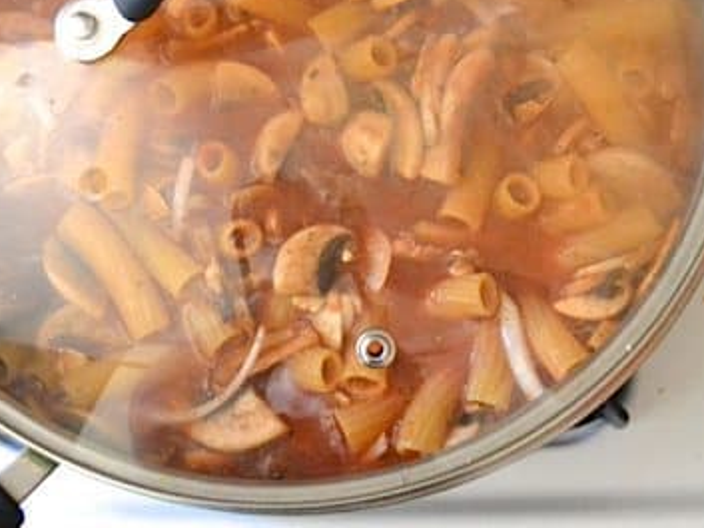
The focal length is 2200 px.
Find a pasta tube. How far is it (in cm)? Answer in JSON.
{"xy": [116, 269], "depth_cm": 70.3}
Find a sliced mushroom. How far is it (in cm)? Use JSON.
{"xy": [238, 425], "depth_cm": 70.4}
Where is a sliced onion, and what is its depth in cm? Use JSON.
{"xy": [222, 393], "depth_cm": 70.5}
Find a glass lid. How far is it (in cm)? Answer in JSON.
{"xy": [266, 90], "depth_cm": 70.4}
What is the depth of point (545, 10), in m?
0.722
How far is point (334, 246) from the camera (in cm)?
70.3
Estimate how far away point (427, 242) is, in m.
0.707
